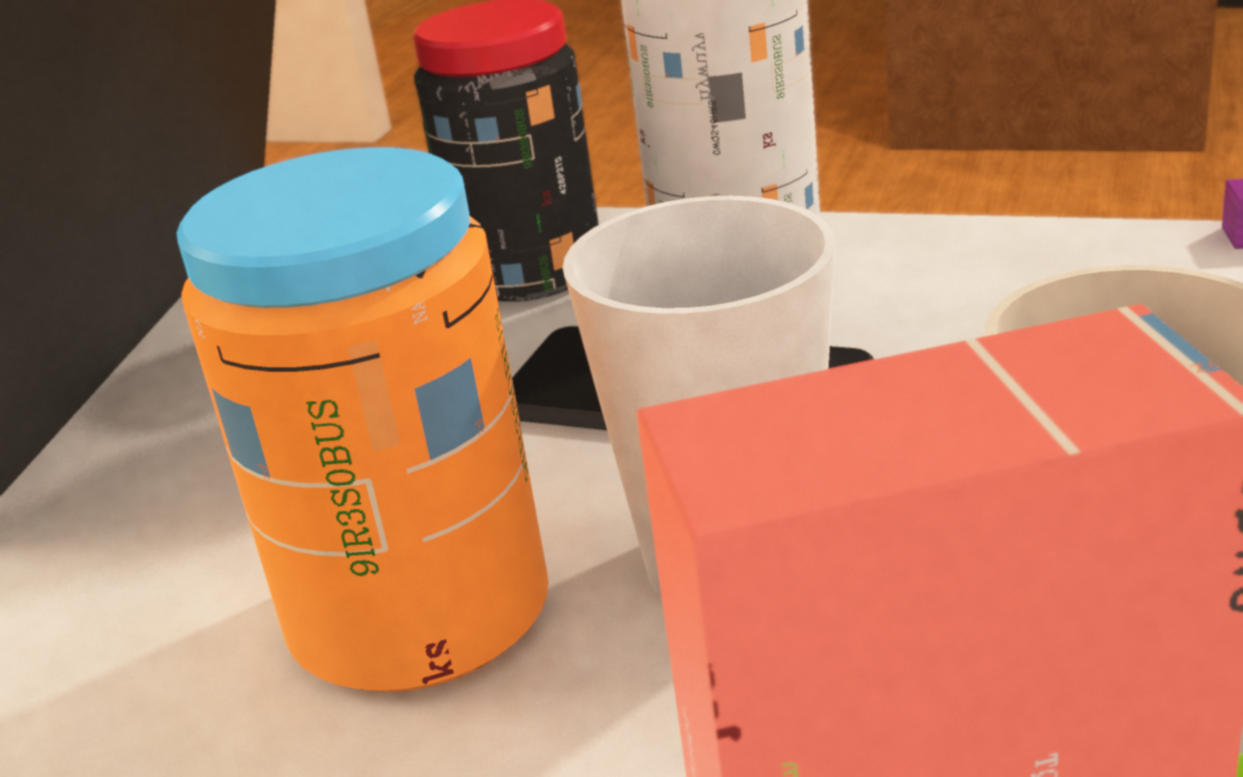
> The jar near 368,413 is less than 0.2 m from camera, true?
no
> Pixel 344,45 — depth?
roughly 3.077 m
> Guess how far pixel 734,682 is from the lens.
roughly 0.219 m
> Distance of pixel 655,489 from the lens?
roughly 0.235 m
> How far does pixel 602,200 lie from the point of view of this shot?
roughly 2.736 m
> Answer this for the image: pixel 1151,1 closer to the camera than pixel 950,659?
no
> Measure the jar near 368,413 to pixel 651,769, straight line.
roughly 0.126 m
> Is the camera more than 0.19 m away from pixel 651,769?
yes
